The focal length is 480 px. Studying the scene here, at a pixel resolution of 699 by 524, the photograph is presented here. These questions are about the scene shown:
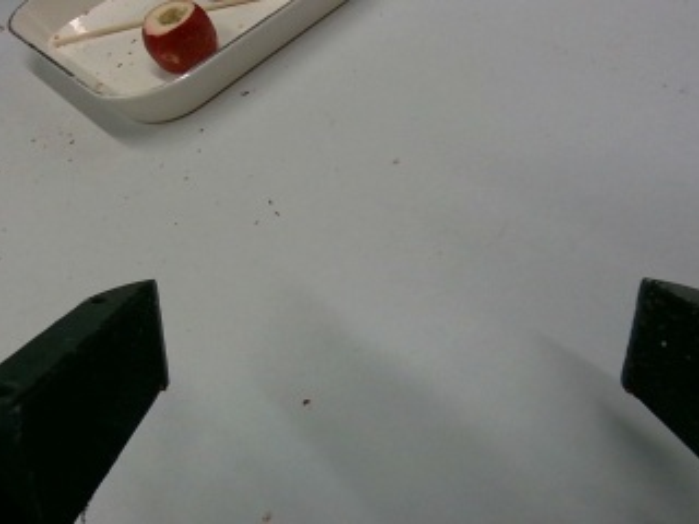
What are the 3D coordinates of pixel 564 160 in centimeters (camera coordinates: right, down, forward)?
(6.7, -3.2, 14.8)

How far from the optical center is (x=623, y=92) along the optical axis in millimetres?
160

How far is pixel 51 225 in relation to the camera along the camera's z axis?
174 mm

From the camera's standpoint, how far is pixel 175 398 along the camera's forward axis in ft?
0.41

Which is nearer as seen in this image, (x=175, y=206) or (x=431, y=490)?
(x=431, y=490)

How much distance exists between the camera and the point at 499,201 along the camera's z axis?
0.470 ft

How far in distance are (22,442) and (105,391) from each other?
17mm

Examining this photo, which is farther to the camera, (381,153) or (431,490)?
(381,153)

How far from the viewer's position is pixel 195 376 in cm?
12.9

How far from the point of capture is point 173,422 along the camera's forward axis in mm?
122

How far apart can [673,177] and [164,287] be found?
0.510 feet

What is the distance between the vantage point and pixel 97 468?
0.07 meters

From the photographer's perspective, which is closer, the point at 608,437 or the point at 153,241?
the point at 608,437

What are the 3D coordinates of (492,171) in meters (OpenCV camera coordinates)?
(0.045, -0.029, 0.151)

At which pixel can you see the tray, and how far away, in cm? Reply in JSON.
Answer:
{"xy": [171, 101], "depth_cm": 18.6}

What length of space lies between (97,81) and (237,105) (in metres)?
0.08

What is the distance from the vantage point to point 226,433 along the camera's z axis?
11.8 centimetres

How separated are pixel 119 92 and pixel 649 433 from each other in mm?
232
